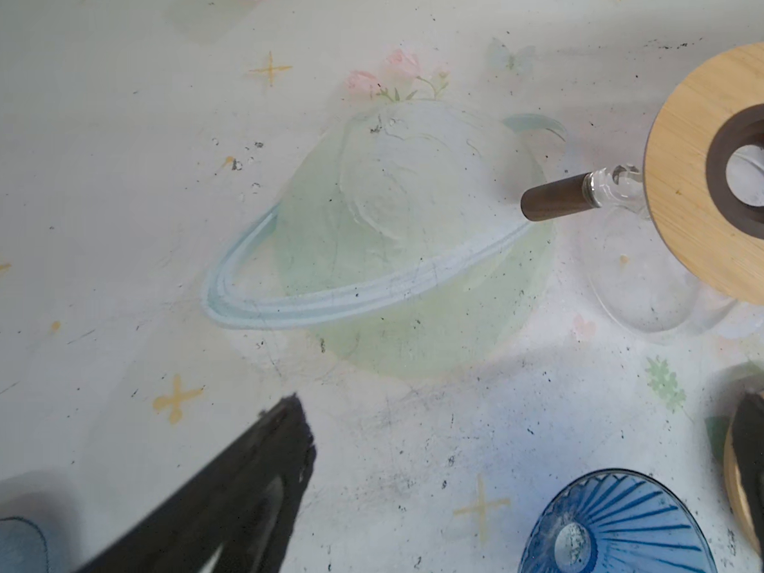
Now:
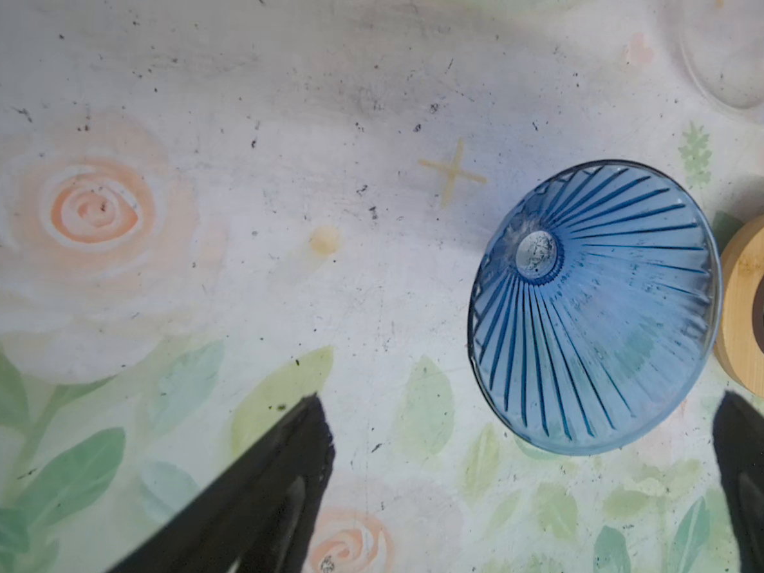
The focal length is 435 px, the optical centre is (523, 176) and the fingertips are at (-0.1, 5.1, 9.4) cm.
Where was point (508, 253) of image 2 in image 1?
[545, 547]
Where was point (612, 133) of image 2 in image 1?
[591, 402]
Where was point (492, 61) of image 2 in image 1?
[481, 399]
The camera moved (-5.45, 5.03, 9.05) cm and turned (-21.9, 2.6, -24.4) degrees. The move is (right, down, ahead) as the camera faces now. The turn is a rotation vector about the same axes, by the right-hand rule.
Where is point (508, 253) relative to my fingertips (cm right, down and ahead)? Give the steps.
Same point in image 1: (545, 547)
Lens distortion: small, but non-square pixels can throw off triangulation
Estimated depth ~ 19.9 cm
Right of the camera ~ -0.7 cm
Down from the camera ~ 3.3 cm
Offset = (right, down, depth) - fingertips = (-0.7, 3.3, 19.9) - (-0.1, 5.1, 9.4) = (-0.6, -1.8, 10.5) cm
Is that point where the fingertips would close? no
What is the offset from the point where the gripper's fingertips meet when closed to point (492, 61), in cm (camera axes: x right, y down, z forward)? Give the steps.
Same point in image 1: (481, 399)
Lens distortion: small, but non-square pixels can throw off triangulation
Estimated depth ~ 21.1 cm
Right of the camera ~ -1.5 cm
Down from the camera ~ -5.2 cm
Offset = (right, down, depth) - fingertips = (-1.5, -5.2, 21.1) - (-0.1, 5.1, 9.4) = (-1.4, -10.3, 11.7) cm
Is that point where the fingertips would close? no
